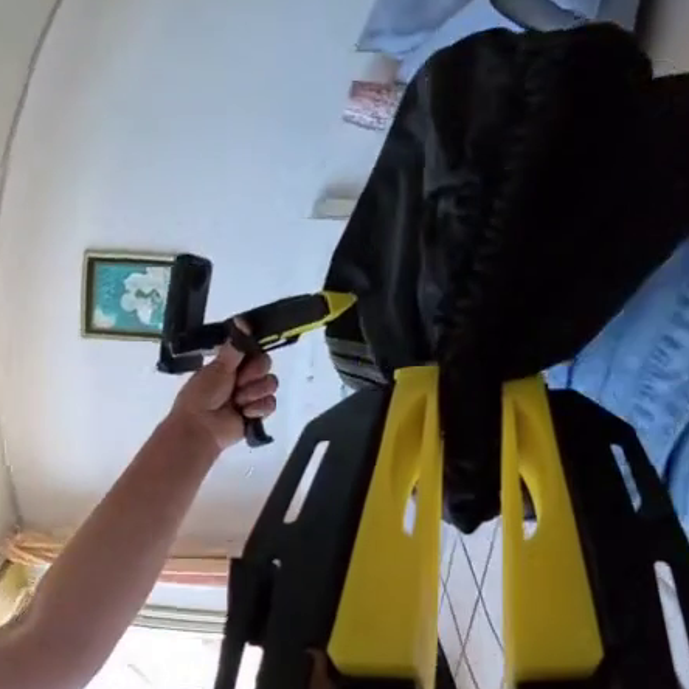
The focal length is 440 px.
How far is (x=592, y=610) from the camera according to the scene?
0.051 meters

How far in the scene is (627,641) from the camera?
0.044 m

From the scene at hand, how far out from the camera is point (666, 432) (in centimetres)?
18.0

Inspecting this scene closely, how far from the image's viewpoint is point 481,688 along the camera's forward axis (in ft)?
1.868

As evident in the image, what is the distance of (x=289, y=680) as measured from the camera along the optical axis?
0.175 feet

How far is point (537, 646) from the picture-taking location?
49mm
